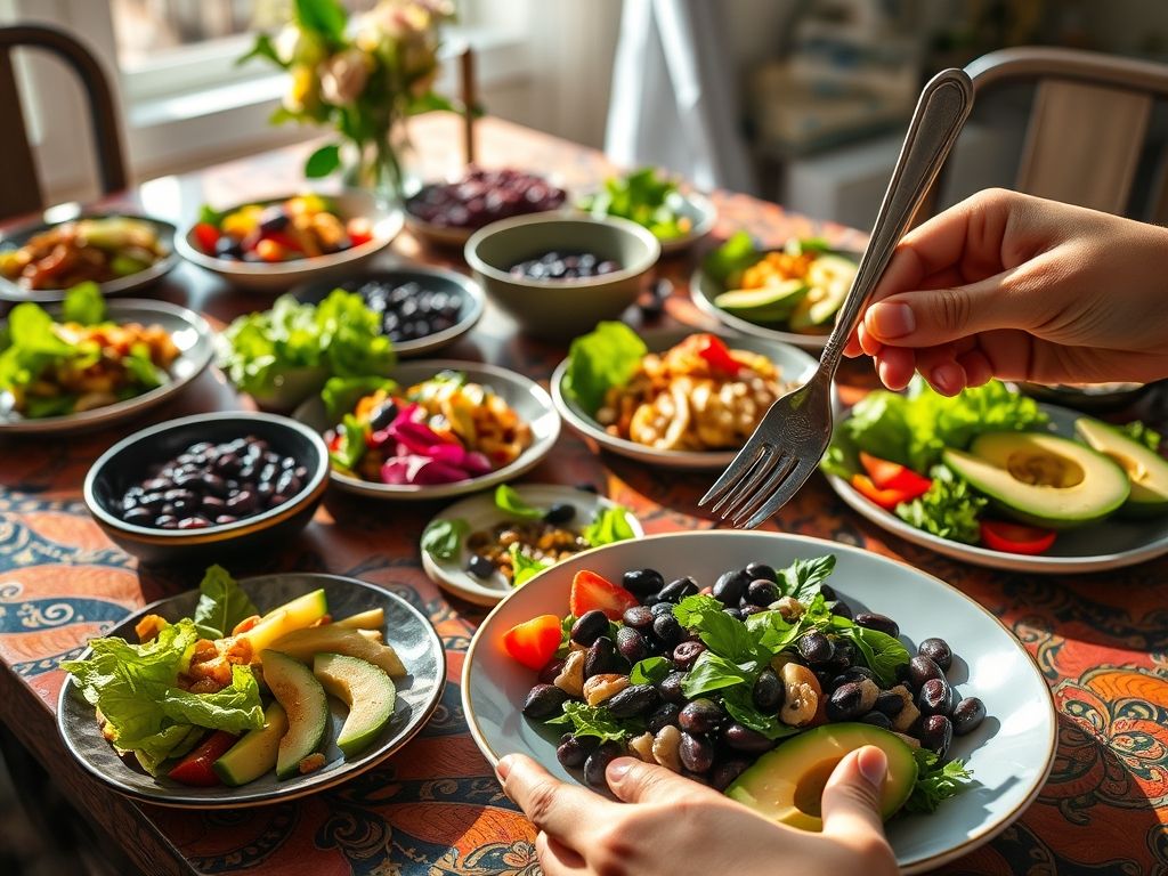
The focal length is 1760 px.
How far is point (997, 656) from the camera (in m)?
0.976
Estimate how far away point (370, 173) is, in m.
1.640
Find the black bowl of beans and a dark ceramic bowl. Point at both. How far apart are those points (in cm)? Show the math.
Black bowl of beans: pixel (208, 486), depth ≈ 111.7 cm
Dark ceramic bowl: pixel (210, 537), depth ≈ 106.9 cm
Difference across the image ≈ 3.2 cm
Depth difference = 111.7 − 106.9 = 4.8 cm
Distance = √(difference across the image² + depth difference²) = √(3.2² + 4.8²) = 5.8 cm
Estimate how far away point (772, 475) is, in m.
1.083
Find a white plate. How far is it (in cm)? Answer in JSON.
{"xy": [675, 456], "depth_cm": 117.9}
